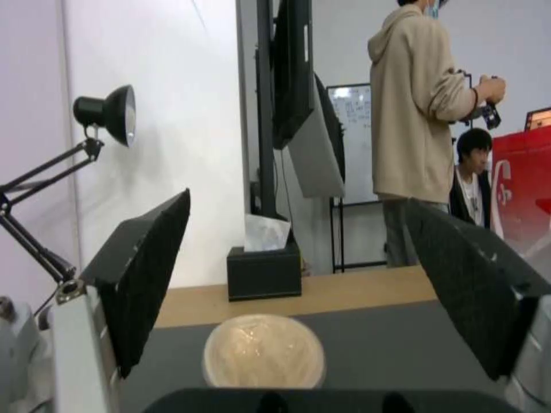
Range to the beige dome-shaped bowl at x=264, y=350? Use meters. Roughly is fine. 0.43
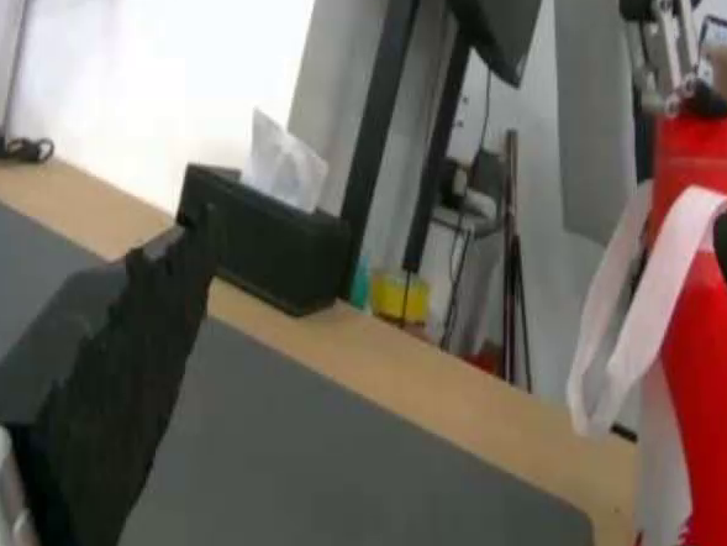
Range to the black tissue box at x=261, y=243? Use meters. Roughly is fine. 0.79
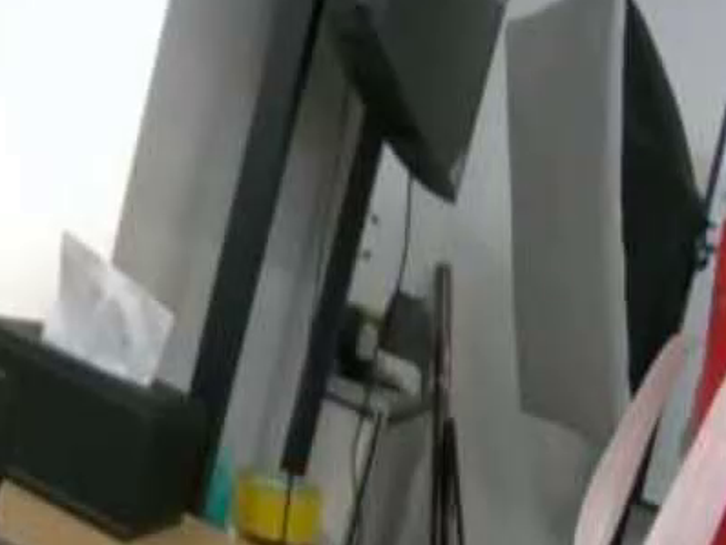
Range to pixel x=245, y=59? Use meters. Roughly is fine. 1.14
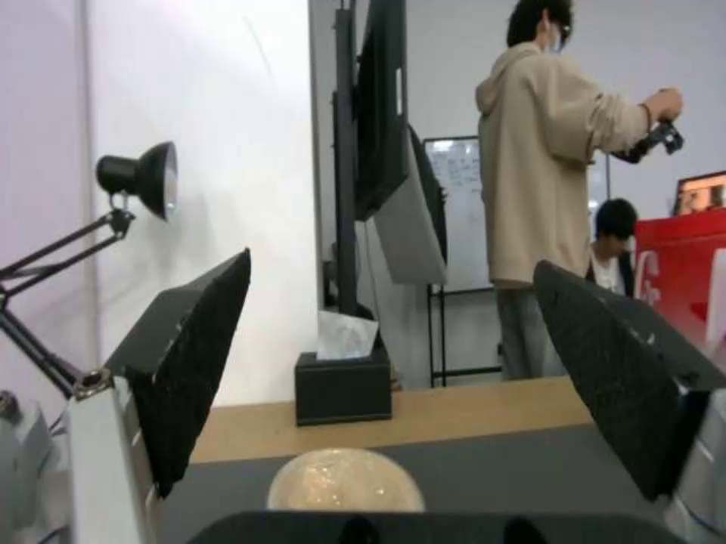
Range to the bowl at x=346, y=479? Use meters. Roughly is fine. 0.45
